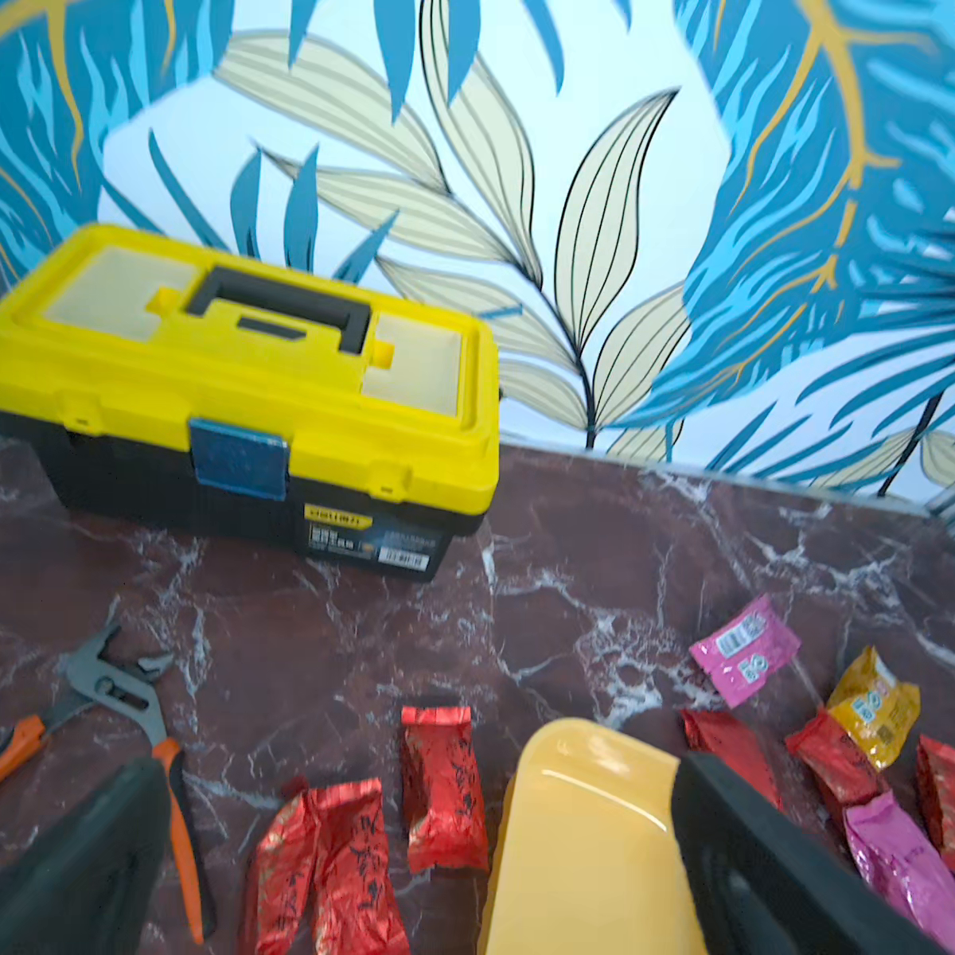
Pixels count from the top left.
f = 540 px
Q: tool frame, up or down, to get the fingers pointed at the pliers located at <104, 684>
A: down
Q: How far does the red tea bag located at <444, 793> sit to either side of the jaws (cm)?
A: right 1.6 centimeters
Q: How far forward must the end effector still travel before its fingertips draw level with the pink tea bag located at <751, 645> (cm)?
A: about 27.3 centimeters
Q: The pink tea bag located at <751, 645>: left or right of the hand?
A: right
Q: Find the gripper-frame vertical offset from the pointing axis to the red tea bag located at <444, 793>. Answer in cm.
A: down 22.7 centimeters
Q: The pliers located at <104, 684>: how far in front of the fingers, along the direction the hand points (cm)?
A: about 18.2 centimeters
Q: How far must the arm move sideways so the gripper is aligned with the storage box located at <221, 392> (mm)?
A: left 118 millimeters
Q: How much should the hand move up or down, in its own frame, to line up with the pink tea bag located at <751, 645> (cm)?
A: down 22.8 centimeters
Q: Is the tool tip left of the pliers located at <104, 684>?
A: no
